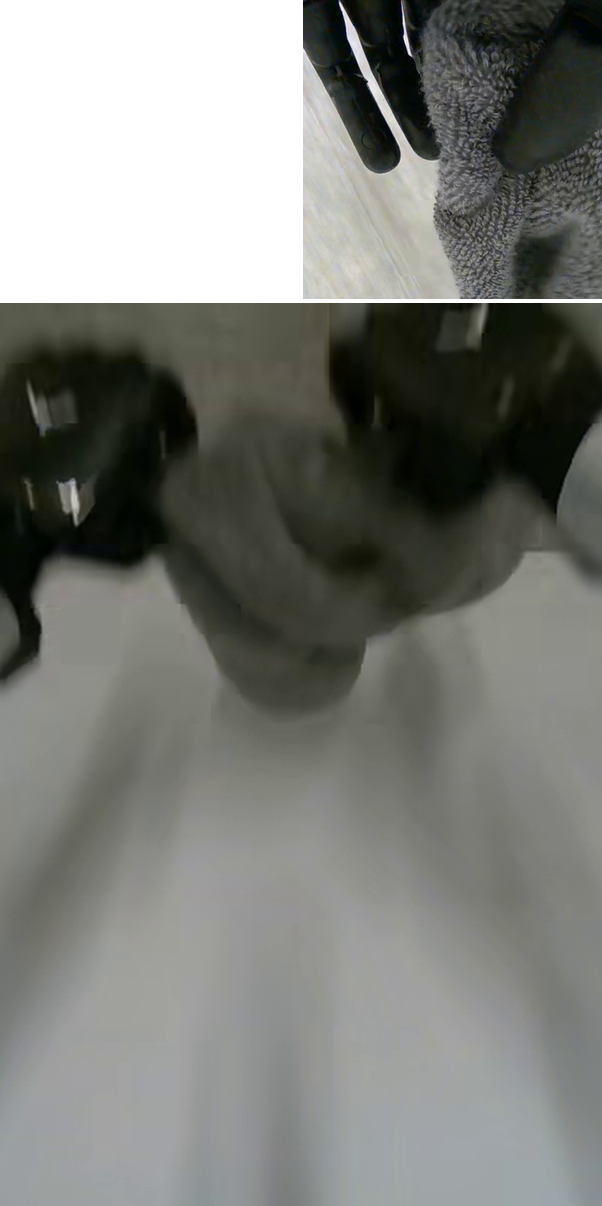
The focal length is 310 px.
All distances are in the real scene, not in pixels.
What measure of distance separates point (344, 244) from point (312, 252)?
5.4cm

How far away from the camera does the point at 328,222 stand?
1.886 feet

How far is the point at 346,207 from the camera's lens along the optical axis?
596mm

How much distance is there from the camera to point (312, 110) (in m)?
0.636

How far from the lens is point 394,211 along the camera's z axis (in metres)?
0.627

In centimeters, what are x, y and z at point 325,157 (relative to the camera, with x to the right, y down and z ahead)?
(-24.4, 1.7, 61.3)

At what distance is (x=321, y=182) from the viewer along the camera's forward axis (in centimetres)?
59.5

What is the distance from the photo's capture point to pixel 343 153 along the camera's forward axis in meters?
0.630

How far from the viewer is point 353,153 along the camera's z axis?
2.092ft

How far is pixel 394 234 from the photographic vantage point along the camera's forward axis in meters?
0.611

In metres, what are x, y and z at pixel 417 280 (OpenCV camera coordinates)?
(-0.068, 0.255, 0.596)

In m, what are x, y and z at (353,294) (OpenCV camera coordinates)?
(-0.174, 0.258, 0.547)

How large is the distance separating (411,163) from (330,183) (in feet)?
0.544

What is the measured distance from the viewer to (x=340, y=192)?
601 millimetres
